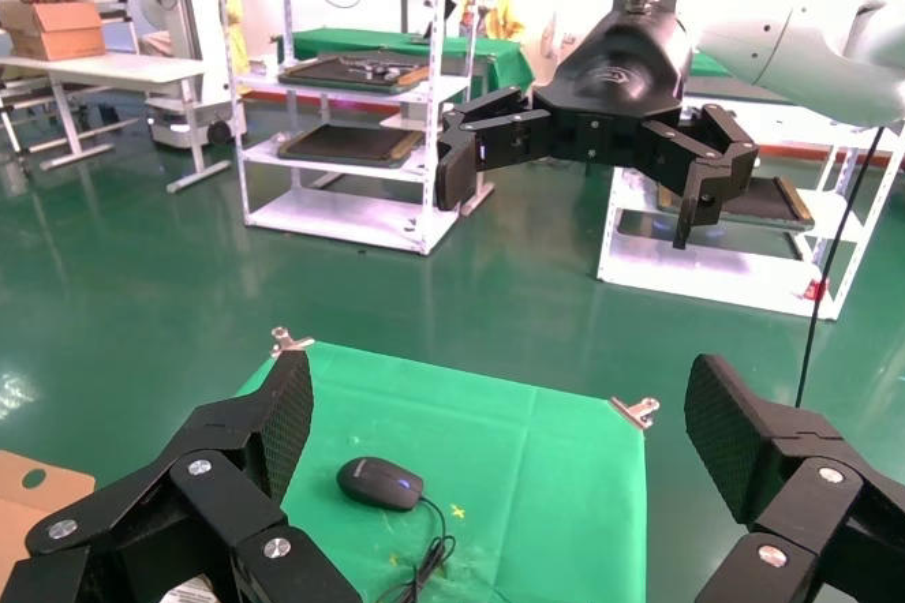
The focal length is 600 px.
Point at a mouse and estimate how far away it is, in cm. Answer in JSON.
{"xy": [374, 480], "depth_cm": 71.0}
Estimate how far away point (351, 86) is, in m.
2.404
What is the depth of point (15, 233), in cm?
276.4
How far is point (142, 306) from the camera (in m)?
2.310
